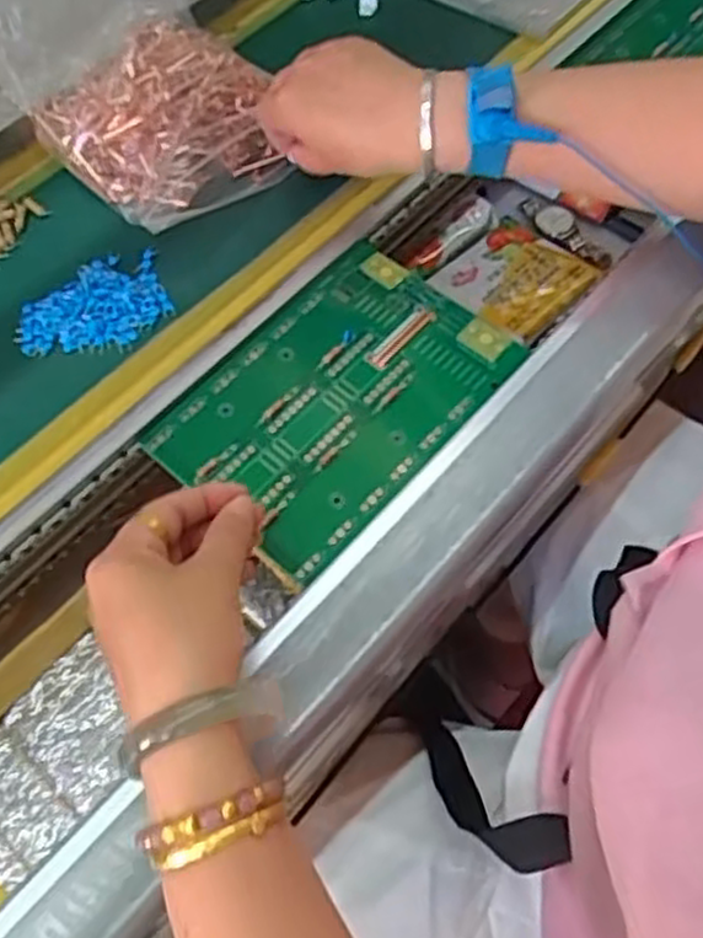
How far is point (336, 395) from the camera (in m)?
0.481
